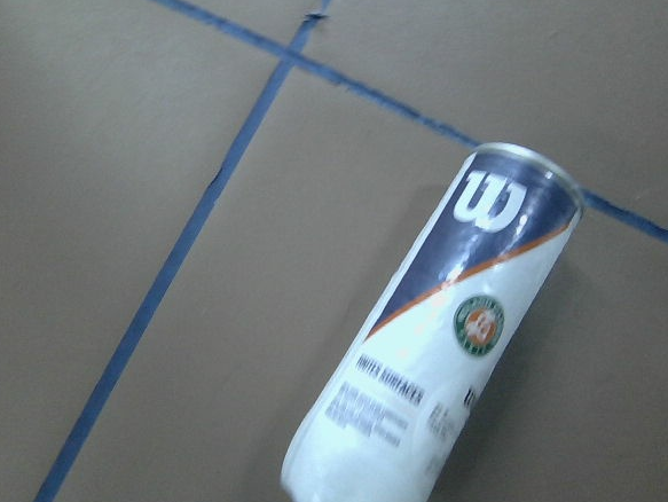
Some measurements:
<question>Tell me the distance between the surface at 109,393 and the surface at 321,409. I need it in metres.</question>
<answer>0.138 metres</answer>
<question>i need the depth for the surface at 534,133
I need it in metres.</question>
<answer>0.373 metres</answer>
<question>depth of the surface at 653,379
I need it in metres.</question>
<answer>0.337 metres</answer>
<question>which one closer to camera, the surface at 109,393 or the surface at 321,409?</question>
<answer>the surface at 321,409</answer>
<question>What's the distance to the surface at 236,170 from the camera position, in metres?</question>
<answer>0.359 metres</answer>
